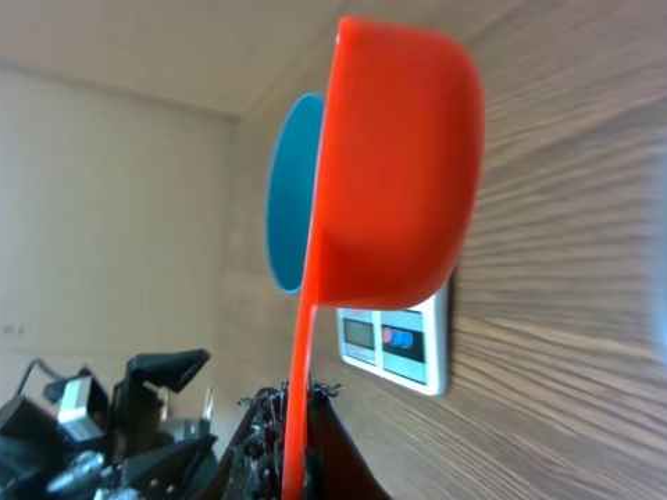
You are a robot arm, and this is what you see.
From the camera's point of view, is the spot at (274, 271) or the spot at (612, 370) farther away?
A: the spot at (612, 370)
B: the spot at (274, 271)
B
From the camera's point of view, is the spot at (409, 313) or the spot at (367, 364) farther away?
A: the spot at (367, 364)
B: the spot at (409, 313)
A
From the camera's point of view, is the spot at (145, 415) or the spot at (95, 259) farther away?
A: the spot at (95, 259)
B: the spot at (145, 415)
A
